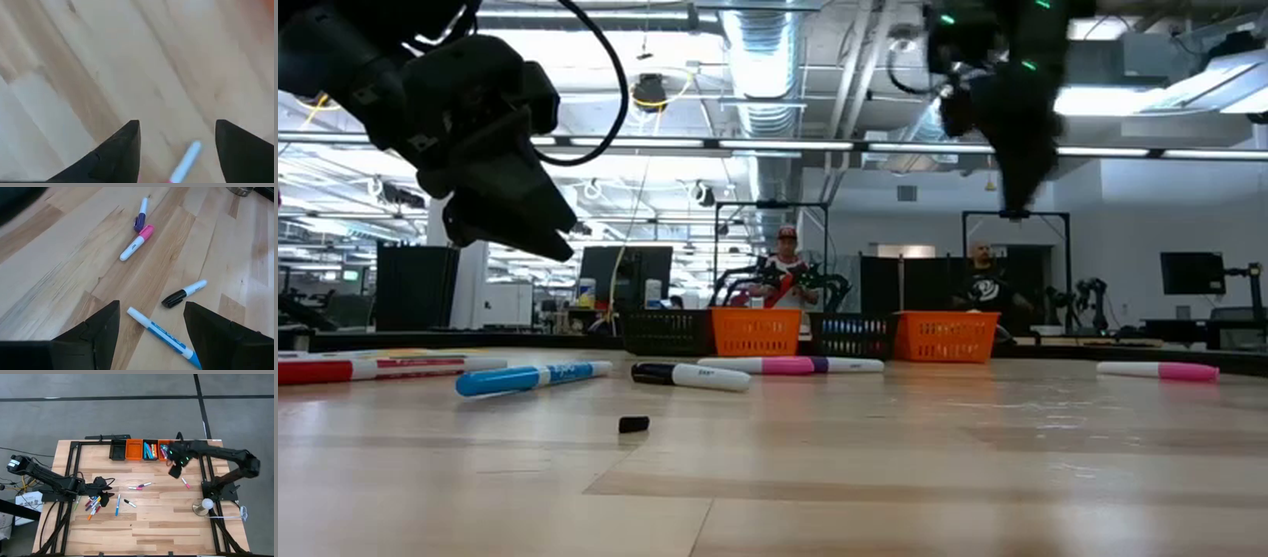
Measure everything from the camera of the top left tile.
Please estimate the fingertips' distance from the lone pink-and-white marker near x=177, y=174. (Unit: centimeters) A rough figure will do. 17 cm.
